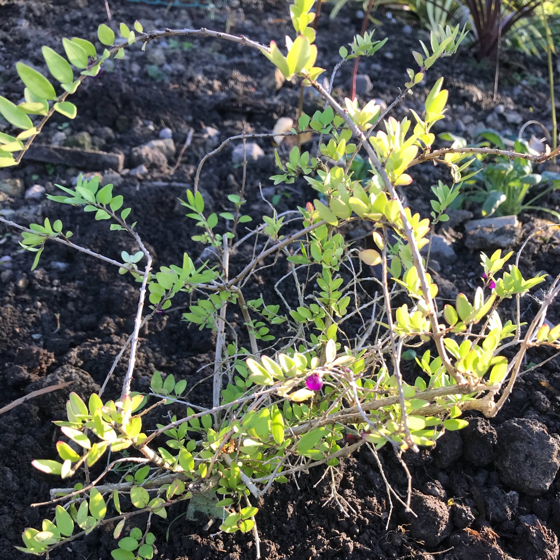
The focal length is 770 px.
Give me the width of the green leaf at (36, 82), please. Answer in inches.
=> 0.4 inches
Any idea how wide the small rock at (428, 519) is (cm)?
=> 3.1 centimeters
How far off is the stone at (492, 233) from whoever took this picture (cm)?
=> 80.4 centimeters
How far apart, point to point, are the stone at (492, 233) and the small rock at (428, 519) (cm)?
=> 36.4 centimeters
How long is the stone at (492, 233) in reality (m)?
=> 0.059 meters
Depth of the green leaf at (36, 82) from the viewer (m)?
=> 0.403 meters
